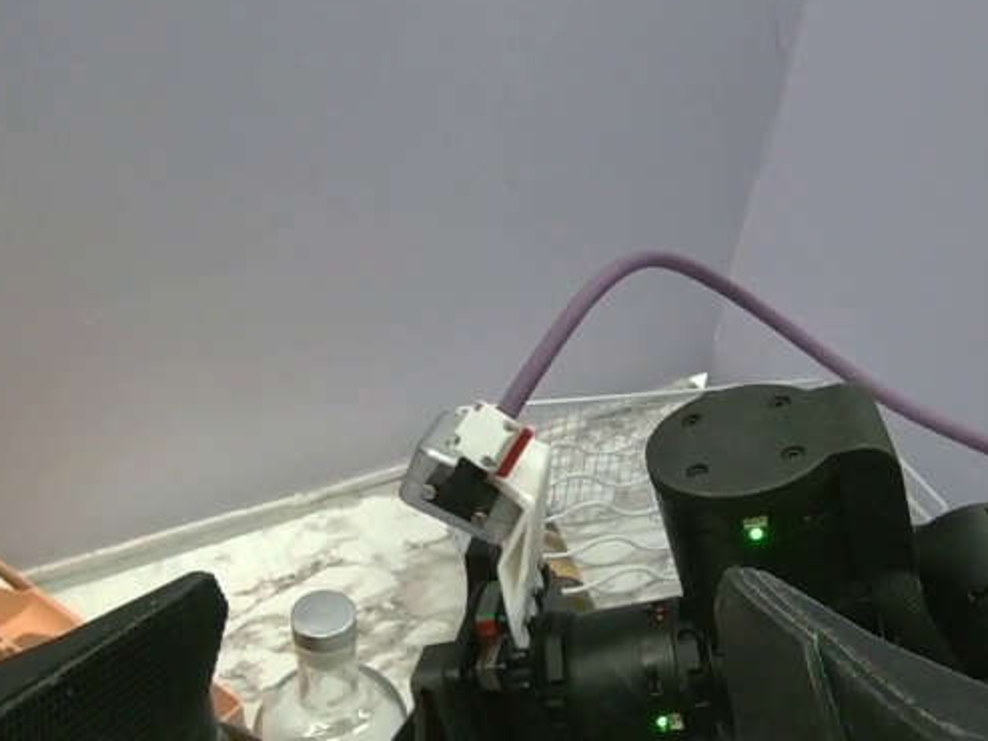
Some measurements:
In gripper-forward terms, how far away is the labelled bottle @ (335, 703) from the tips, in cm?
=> 13.1 centimetres
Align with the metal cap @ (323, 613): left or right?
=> Left
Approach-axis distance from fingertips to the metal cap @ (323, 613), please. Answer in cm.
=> 15.2 centimetres
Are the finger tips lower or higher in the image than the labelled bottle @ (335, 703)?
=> Higher
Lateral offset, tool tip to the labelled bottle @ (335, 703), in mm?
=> Left 88 millimetres
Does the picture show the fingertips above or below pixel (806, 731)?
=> Above
